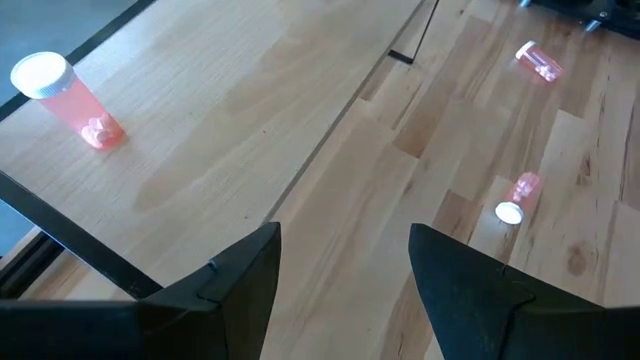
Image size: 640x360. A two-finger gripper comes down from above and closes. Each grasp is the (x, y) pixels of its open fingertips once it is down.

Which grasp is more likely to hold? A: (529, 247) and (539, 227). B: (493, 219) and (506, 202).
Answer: B

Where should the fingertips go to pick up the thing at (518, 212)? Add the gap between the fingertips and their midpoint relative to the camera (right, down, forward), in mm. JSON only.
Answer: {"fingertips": [[486, 194], [526, 236]], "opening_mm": 60, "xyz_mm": [202, 36, 354]}

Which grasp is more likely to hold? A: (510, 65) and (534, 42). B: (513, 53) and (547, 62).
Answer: A

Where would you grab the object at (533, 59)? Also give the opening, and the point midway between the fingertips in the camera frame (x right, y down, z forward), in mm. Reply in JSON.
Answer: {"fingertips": [[509, 50], [567, 76]], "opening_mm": 86, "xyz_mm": [308, -171, 458]}

